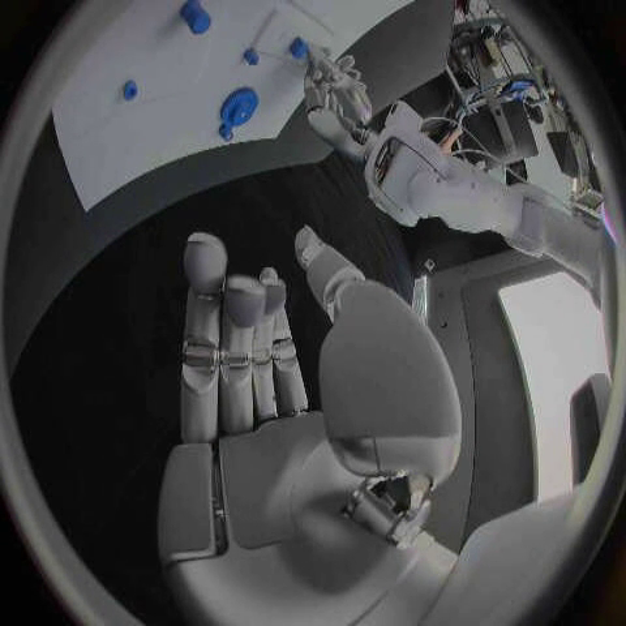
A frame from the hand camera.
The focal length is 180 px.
> Say which is nearer to the lens: point (178, 149) or point (299, 153).
Point (178, 149)
> Depth ordering question: point (303, 123) in front of point (312, 149) relative to the camera? Reply YES or NO.
YES
> How far off is point (298, 134) from whoever took this picture?
Roughly 37.7 centimeters
> More than 10 centimeters between the camera and point (249, 129)? Reply YES or NO.
YES
